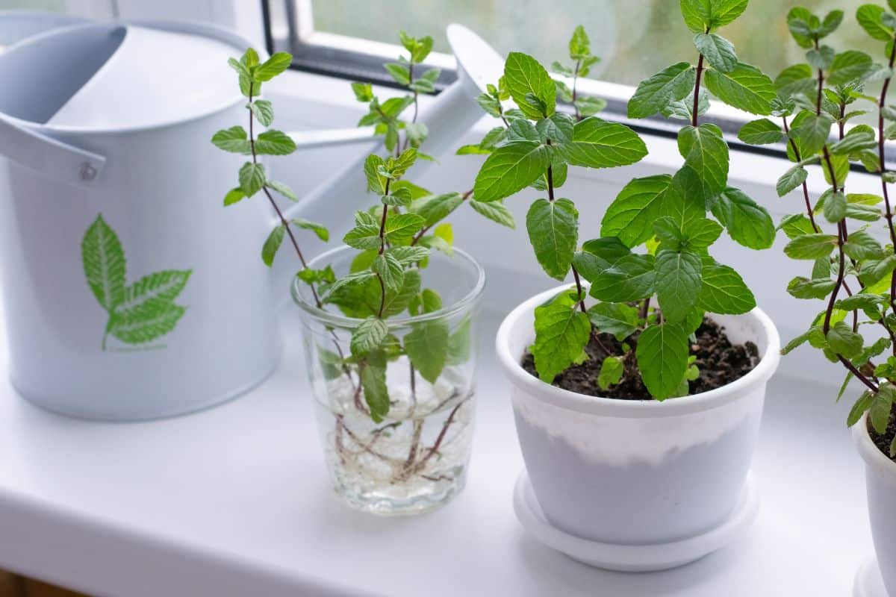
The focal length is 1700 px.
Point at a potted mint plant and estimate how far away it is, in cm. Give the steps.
Position in the image: (635, 313)
Edge pixels: (635, 569), (685, 0)
Size in pixels = √((685 − 635)² + (569 − 0)²) = 571 px
Physical size ≈ 22.9 cm
Distance = focal length × physical size ÷ size in pixels = 1700 × 22.9 ÷ 571 = 68.2 cm
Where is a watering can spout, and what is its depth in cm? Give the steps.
Position in the image: (437, 142)
Edge pixels: (273, 266), (493, 51)
Size in pixels = √((493 − 273)² + (266 − 51)²) = 308 px
Physical size ≈ 14.7 cm
Distance = focal length × physical size ÷ size in pixels = 1700 × 14.7 ÷ 308 = 81.1 cm
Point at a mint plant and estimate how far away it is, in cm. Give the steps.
Position in the image: (636, 212)
Edge pixels: (609, 386), (682, 0)
Size in pixels = √((682 − 609)² + (386 − 0)²) = 393 px
Physical size ≈ 15.2 cm
Distance = focal length × physical size ÷ size in pixels = 1700 × 15.2 ÷ 393 = 65.8 cm
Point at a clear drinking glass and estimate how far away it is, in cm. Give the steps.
Position in the image: (416, 402)
Edge pixels: (389, 512), (431, 251)
Size in pixels = √((431 − 389)² + (512 − 251)²) = 264 px
Physical size ≈ 12.2 cm
Distance = focal length × physical size ÷ size in pixels = 1700 × 12.2 ÷ 264 = 78.6 cm
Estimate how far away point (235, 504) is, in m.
0.792
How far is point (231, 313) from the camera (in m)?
0.829
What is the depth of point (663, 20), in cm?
90.1
